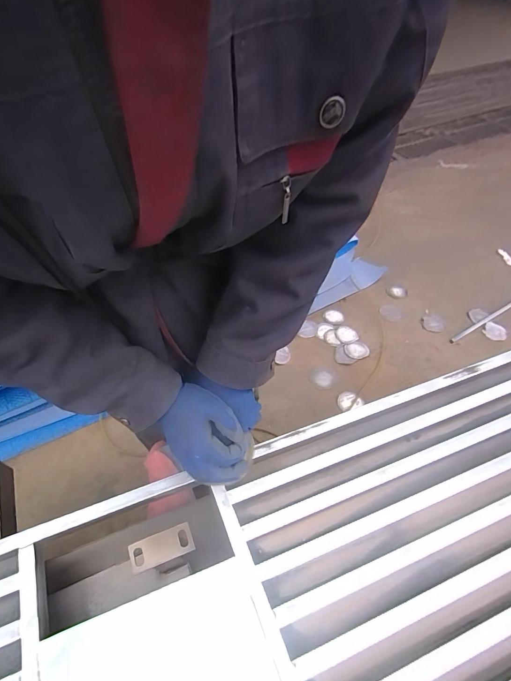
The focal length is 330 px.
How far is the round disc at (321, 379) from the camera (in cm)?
147.3
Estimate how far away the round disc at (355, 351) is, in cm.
155.6
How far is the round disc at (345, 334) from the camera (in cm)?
160.6
